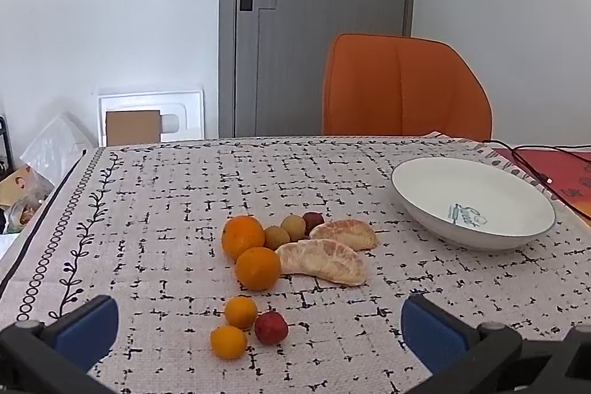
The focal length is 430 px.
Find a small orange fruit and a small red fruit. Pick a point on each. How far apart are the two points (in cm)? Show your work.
Small orange fruit: at (229, 341), depth ≈ 28.5 cm
Small red fruit: at (271, 329), depth ≈ 29.6 cm
Difference in the image plane ≈ 2.9 cm
Depth difference = 29.6 − 28.5 = 1.1 cm
Total distance = √(difference in the image plane² + depth difference²) = √(2.9² + 1.1²) = 3.1 cm
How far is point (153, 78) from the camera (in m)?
1.786
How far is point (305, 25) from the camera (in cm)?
178.2
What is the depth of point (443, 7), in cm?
156.4
